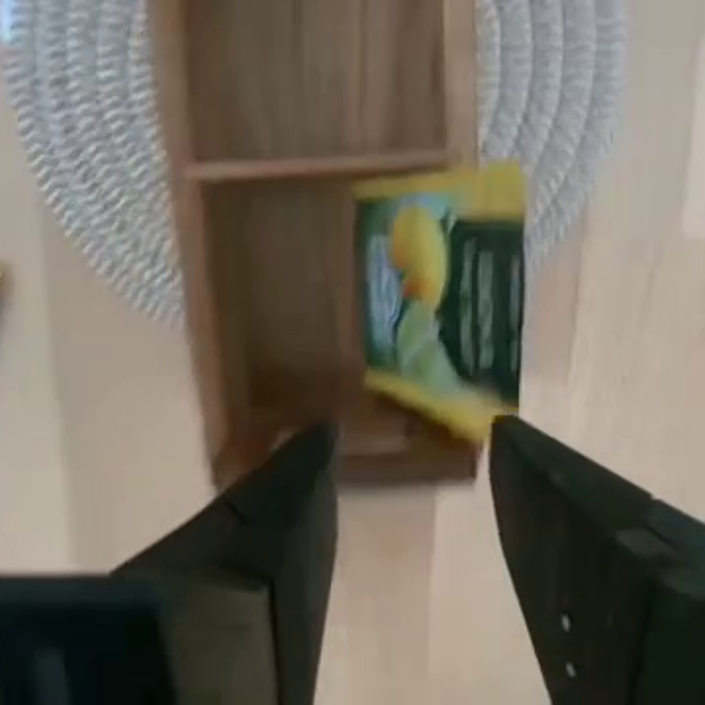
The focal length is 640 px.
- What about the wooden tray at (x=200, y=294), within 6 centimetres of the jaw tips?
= no
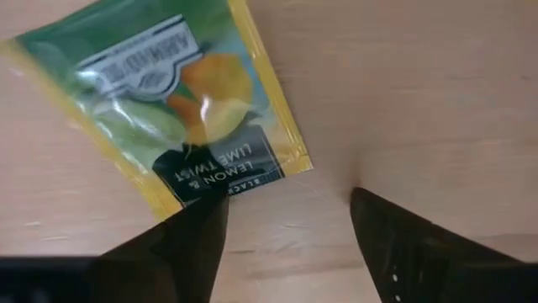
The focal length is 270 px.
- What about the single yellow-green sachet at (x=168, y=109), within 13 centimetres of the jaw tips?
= yes
